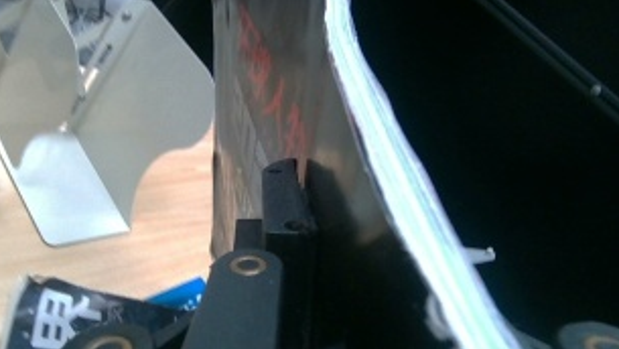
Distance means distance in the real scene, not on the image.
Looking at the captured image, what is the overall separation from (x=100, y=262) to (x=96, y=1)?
1829 millimetres

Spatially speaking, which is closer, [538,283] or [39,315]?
[39,315]

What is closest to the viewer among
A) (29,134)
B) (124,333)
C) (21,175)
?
(124,333)

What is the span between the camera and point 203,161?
0.594m

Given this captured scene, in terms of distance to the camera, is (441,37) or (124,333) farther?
(441,37)

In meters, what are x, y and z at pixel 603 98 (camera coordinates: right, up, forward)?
(0.644, 0.168, 1.037)

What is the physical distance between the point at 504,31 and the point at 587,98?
242 millimetres

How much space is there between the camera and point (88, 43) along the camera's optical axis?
0.383 m

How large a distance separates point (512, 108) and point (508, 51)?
0.455 ft

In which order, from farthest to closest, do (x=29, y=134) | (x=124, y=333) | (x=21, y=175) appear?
(x=21, y=175), (x=29, y=134), (x=124, y=333)

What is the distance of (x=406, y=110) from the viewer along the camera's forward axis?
1263 millimetres

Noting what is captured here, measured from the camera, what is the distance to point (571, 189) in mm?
1092

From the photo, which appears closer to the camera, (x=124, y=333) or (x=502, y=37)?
(x=124, y=333)

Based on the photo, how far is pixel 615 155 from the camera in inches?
41.08

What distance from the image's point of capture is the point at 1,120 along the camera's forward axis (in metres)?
0.350

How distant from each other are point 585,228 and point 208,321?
48.11 inches

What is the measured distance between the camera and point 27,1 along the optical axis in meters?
0.316

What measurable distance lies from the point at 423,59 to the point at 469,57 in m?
0.119

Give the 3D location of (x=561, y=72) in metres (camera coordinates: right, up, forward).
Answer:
(0.572, 0.235, 1.067)

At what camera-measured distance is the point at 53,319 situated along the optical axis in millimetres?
253

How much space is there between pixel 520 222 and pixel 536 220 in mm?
35

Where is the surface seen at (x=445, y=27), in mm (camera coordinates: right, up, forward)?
(352, 386, 1191)

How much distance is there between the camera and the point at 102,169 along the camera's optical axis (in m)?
0.428
